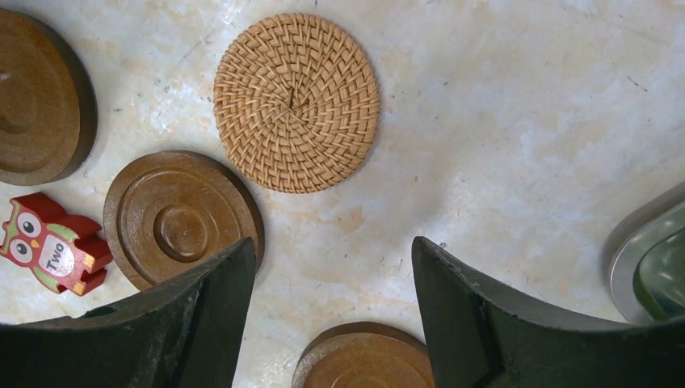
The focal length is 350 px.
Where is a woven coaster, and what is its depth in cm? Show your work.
Pixel: (296, 101)
Opposite edges: (213, 103), (380, 103)
Size in the image = 380 - 213 = 167 px
Physical size: about 9.8 cm
Distance from the camera = focal length * physical size / size in the image = 350 * 9.8 / 167 = 20.5 cm
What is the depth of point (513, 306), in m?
0.077
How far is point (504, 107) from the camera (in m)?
0.185
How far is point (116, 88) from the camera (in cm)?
21.7
